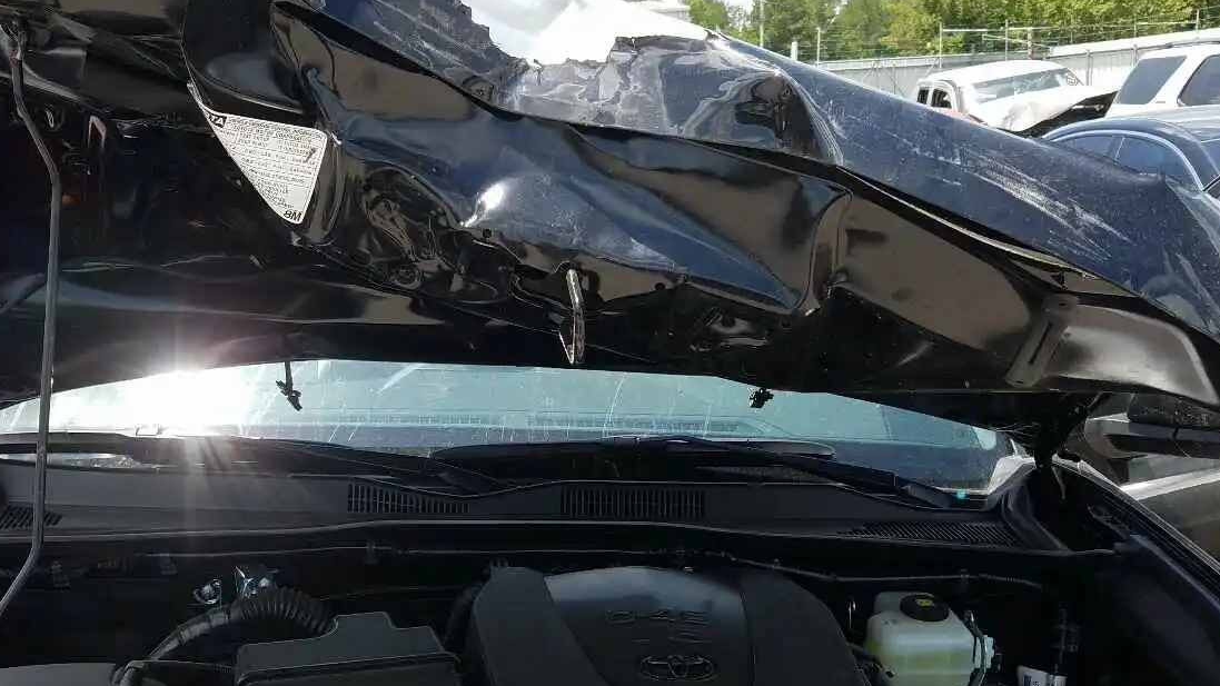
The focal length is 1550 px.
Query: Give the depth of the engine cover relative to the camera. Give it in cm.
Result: 150 cm
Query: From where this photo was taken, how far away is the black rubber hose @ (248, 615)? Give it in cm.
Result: 170 cm
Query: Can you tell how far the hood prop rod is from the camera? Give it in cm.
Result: 133 cm
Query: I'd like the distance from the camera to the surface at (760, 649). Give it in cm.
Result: 155 cm
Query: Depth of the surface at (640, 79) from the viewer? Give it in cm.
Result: 112 cm
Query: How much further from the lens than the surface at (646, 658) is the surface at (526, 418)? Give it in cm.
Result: 51 cm
